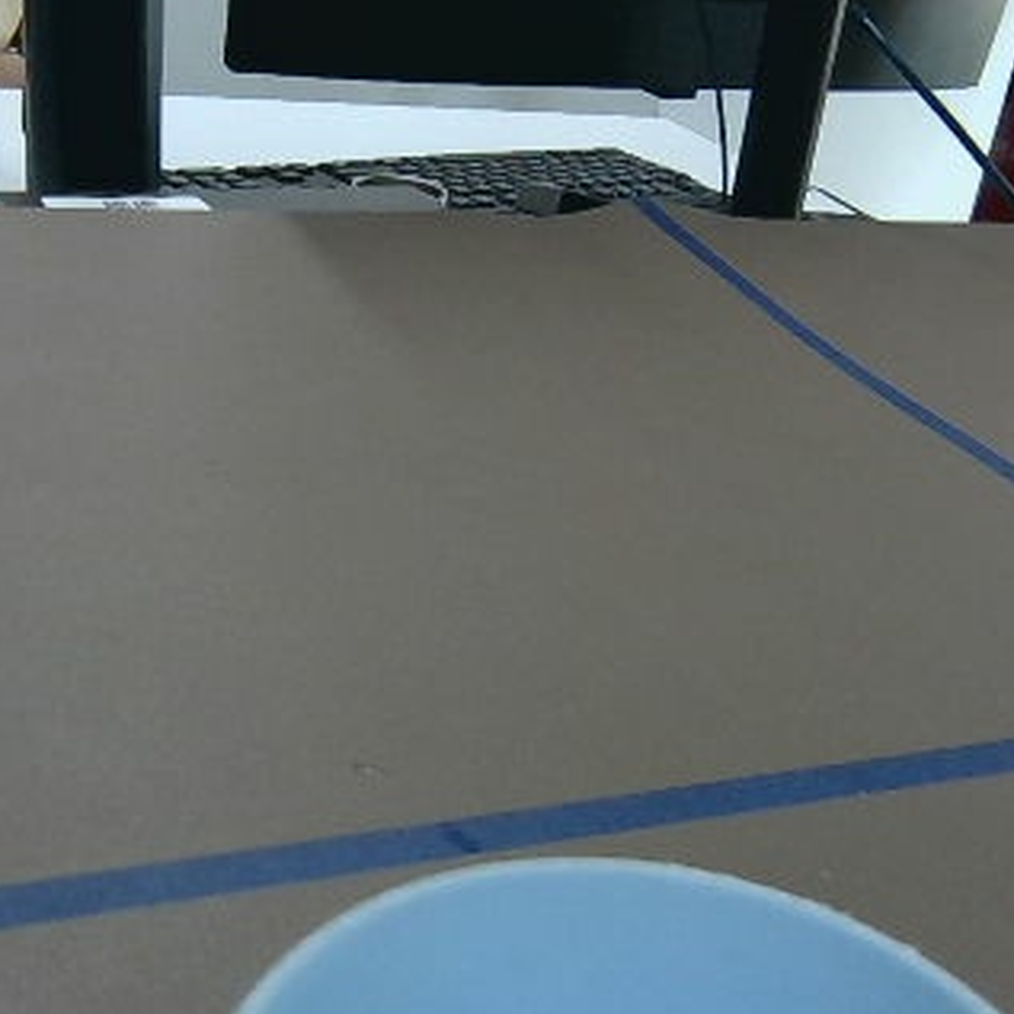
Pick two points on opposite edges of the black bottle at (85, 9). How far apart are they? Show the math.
Physical size ≈ 6.8 cm
Opposite edges: (23, 9), (161, 9)
Apparent size = 161 - 23 = 138 px
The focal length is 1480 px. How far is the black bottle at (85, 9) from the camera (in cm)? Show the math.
Depth = focal length · physical size / apparent size = 1480 · 6.8 / 138 = 72.9 cm
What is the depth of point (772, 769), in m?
0.308
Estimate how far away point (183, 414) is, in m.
0.432
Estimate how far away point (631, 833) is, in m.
0.282
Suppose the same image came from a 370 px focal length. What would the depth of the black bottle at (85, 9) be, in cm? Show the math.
Depth = focal length · physical size / apparent size = 370 · 6.8 / 138 = 18.2 cm
